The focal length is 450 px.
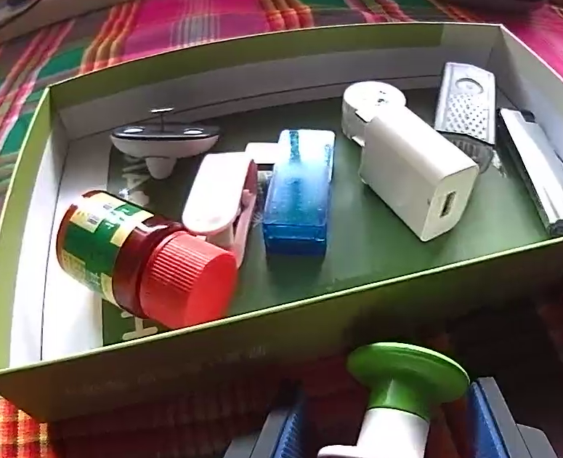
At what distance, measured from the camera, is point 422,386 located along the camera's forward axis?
0.101 meters

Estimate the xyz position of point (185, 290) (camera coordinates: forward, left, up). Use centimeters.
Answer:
(11.7, 2.6, -1.6)

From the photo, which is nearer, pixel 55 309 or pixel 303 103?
pixel 55 309

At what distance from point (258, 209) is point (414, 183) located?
5.9cm

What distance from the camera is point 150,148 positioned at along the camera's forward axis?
0.555 ft

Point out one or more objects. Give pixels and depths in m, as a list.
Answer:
- silver bar (540,166): 0.172 m
- white charger (423,174): 0.140 m
- blue case (300,188): 0.155 m
- shallow green cardboard box (213,363): 0.114 m
- red-capped jar (147,261): 0.121 m

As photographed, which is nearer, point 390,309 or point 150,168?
point 390,309

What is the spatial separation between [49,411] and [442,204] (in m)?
0.143

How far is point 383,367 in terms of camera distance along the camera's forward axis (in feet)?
0.340

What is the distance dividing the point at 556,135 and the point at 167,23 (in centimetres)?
26.9

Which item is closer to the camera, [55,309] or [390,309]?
[390,309]

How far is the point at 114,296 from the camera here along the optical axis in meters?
0.126

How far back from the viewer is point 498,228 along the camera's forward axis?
0.160m

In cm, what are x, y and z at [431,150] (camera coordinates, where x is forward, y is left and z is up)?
(14.1, -4.8, 2.7)

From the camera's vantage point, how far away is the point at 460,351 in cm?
13.0

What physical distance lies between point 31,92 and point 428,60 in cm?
25.0

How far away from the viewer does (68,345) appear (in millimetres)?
137

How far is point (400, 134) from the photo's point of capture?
0.147m
